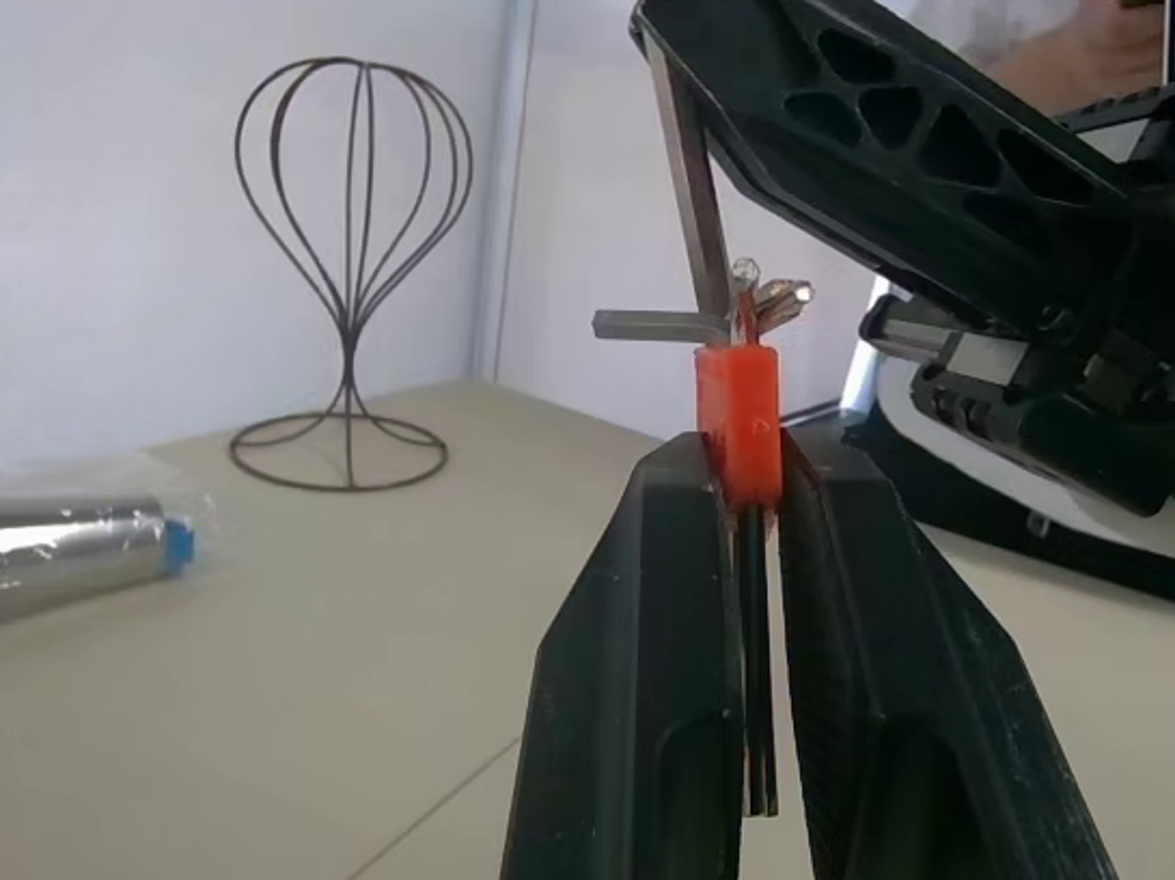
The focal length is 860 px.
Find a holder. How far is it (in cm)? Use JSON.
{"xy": [734, 423], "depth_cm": 9.1}
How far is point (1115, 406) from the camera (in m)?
0.114
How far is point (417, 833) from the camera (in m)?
0.303
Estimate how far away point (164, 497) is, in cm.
44.9
